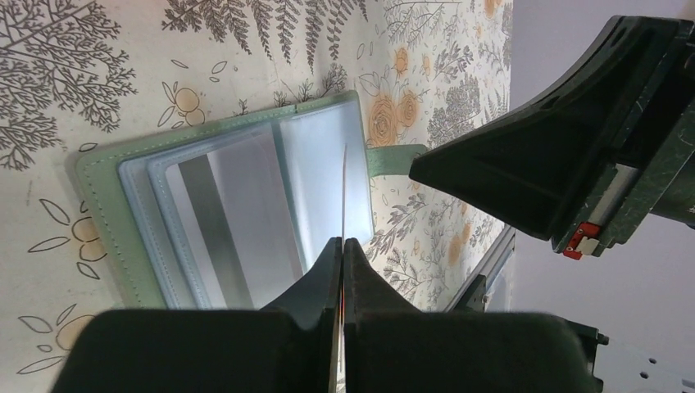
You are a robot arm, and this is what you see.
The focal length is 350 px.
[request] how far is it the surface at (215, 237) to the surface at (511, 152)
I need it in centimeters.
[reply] I get 14.5cm.
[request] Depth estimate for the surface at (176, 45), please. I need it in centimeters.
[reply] Around 13.8cm.
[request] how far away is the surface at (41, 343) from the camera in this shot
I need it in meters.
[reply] That's 0.115m.
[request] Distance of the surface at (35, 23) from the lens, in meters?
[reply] The surface at (35, 23) sits about 0.105m away.
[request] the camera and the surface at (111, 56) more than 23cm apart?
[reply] No.
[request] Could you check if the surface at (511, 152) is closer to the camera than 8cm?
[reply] No.
